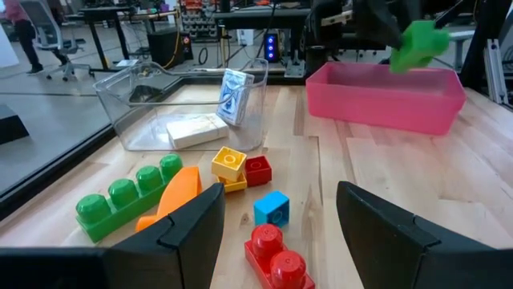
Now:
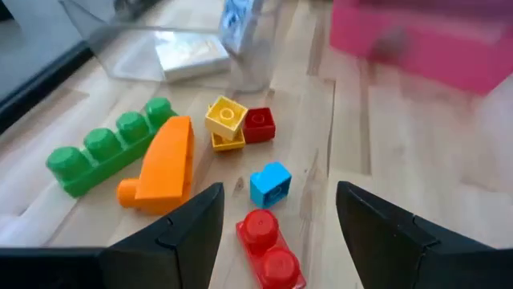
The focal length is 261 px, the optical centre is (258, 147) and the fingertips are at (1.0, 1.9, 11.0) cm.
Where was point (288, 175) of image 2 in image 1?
[286, 198]
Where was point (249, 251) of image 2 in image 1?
[258, 262]
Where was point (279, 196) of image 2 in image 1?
[281, 222]
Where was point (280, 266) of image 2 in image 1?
[287, 262]
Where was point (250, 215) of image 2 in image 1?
[256, 229]
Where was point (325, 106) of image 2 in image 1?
[312, 154]
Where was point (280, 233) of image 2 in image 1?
[285, 246]
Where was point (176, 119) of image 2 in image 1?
[186, 169]
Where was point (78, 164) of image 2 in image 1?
[101, 210]
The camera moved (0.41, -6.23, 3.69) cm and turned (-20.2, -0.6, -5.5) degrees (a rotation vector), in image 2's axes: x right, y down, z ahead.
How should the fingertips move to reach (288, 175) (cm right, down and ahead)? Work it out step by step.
Same point in image 1: (286, 198)
Lens distortion: small
Without the rotation = (286, 198) rotated by (20.2, 0.6, 5.5) degrees = (288, 108)
Disparity in y = 108 − 175 = -67 px
Pixels from centre = 108 − 147 = -39 px
Depth = (focal length × move down − pixels from centre × move ahead) ÷ disparity = (261 × (-6.23) − (-39) × 3.69) ÷ (-67) = (-1626.03 − (-143.91)) ÷ (-67) = -1482.12 ÷ (-67) = 22.1 cm
Right of the camera = (x − centre x) × depth ÷ focal length = (288 − 258) × 22.1 ÷ 261 = 2.5 cm
Down from the camera = (y − centre y) × depth ÷ focal length = (175 − 147) × 22.1 ÷ 261 = 2.4 cm
Offset = (right, down, depth) − fingertips = (2.5, 2.4, 22.1) − (1.0, 1.9, 11.0) = (1.5, 0.5, 11.1) cm
Would the fingertips close on that exact spot? no
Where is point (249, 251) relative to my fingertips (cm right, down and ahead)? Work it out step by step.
Same point in image 1: (258, 262)
Lens distortion: small
Without the rotation = (258, 262) rotated by (20.2, 0.6, 5.5) degrees = (255, 163)
Disparity in y = 163 − 251 = -88 px
Pixels from centre = 163 − 147 = 16 px
Depth = (focal length × move down − pixels from centre × move ahead) ÷ disparity = (261 × (-6.23) − 16 × 3.69) ÷ (-88) = (-1626.03 − 59.04) ÷ (-88) = -1685.07 ÷ (-88) = 19.1 cm
Right of the camera = (x − centre x) × depth ÷ focal length = (249 − 258) × 19.1 ÷ 261 = -0.7 cm
Down from the camera = (y − centre y) × depth ÷ focal length = (251 − 147) × 19.1 ÷ 261 = 7.6 cm
Offset = (right, down, depth) − fingertips = (-0.7, 7.6, 19.1) − (1.0, 1.9, 11.0) = (-1.7, 5.7, 8.1) cm
Would the fingertips close on that exact spot? no
